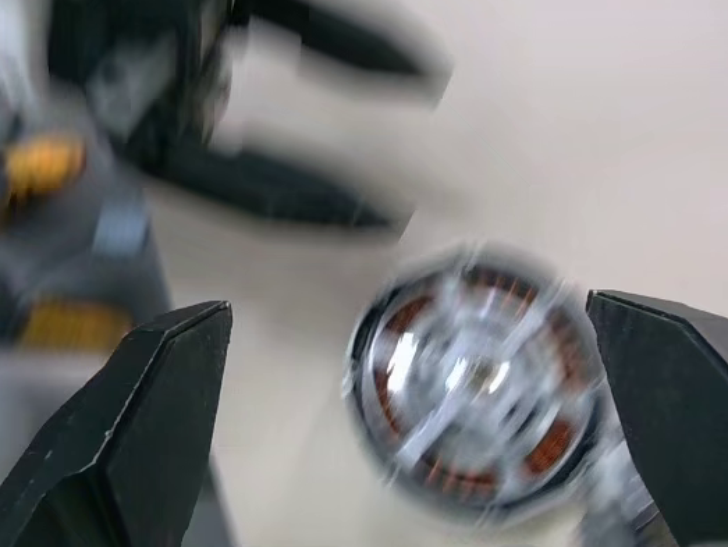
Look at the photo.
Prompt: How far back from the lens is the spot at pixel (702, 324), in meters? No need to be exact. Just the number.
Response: 0.08

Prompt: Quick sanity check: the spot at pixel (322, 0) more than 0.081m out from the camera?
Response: Yes.

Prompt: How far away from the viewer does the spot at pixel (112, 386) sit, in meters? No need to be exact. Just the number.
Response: 0.07

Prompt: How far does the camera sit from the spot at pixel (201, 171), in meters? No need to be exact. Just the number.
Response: 0.15

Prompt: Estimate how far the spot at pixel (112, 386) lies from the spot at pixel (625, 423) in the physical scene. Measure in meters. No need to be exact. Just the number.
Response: 0.08

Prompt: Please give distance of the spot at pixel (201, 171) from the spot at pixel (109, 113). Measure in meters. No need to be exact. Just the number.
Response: 0.03

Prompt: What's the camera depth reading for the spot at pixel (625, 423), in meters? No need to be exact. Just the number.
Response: 0.09

